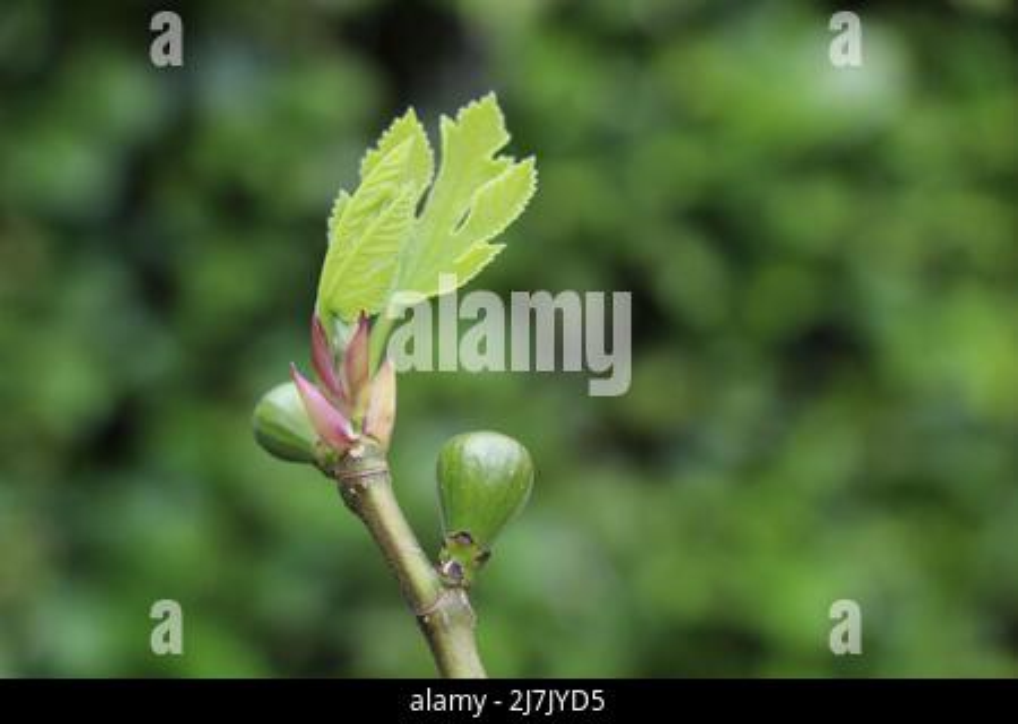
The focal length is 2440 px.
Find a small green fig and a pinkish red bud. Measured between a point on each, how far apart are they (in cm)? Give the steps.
Small green fig: at (478, 496), depth ≈ 41.8 cm
Pinkish red bud: at (358, 367), depth ≈ 41.2 cm
Offset in the image plane ≈ 3.0 cm
Depth offset = 41.8 - 41.2 = 0.6 cm
Total distance = √(offset in the image plane² + depth offset²) = √(3.0² + 0.6²) = 3.1 cm
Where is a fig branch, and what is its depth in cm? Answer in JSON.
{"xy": [367, 376], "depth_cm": 41.3}
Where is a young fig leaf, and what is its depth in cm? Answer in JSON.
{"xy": [433, 234], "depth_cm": 41.0}
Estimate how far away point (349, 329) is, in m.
0.414
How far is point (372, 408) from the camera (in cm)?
40.8
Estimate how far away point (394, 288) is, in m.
0.407
